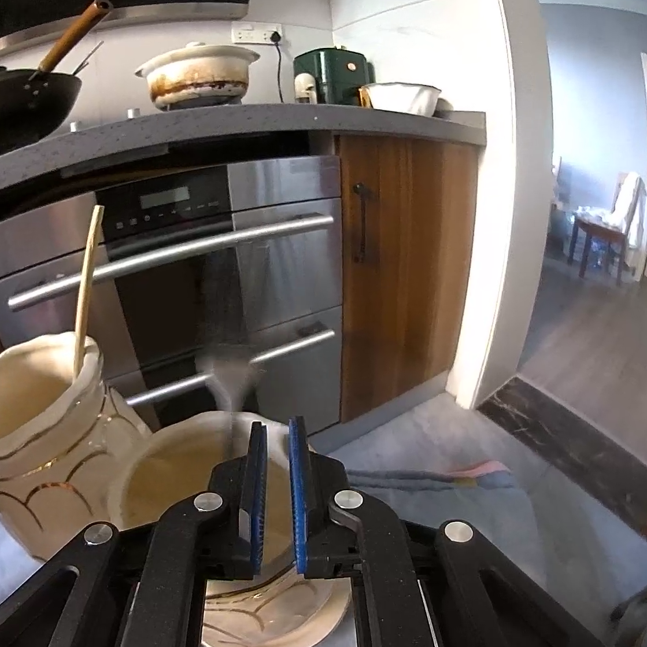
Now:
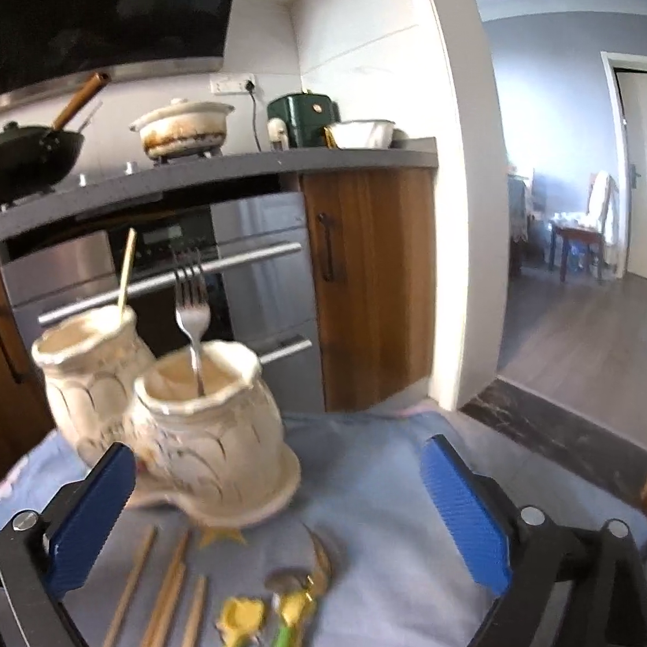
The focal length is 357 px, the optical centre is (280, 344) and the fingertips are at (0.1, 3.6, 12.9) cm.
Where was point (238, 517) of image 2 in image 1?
out of view
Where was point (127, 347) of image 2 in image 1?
[88, 426]
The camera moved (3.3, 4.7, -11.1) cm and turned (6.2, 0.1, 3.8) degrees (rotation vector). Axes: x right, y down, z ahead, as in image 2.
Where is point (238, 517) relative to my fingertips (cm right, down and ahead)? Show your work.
In image 1: out of view, so can't triangulate
Depth ~ 22.5 cm
Right of the camera ~ -2.9 cm
Down from the camera ~ 11.9 cm
From the fingertips = (right, down, depth) - fingertips = (-2.9, 11.9, 22.5) - (0.1, 3.6, 12.9) = (-3.0, 8.3, 9.6) cm
Between the fingers? no
